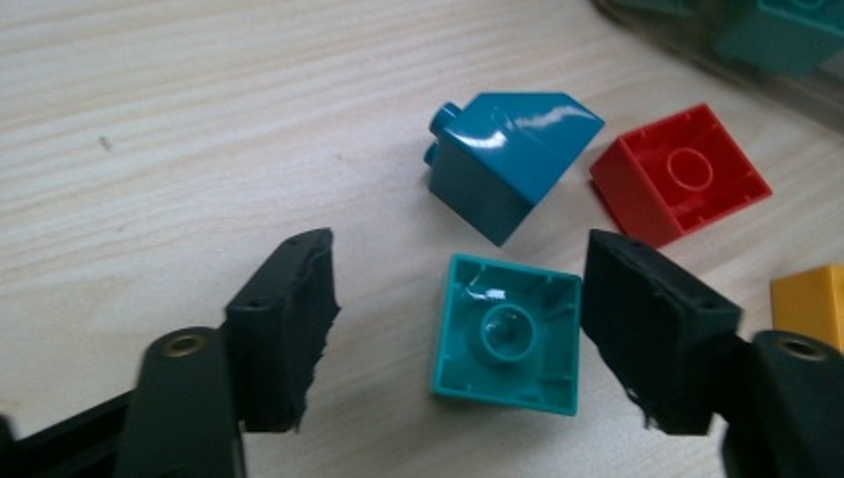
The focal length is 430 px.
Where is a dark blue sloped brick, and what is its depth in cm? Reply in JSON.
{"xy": [508, 162], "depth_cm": 10.2}
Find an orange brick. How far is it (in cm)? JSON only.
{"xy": [811, 303], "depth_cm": 11.7}
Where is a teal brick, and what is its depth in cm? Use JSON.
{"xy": [508, 335], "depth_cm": 10.5}
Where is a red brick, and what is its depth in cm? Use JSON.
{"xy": [683, 174], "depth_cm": 12.3}
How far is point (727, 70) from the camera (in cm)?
15.3
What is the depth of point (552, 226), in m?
0.132
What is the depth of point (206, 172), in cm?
13.0
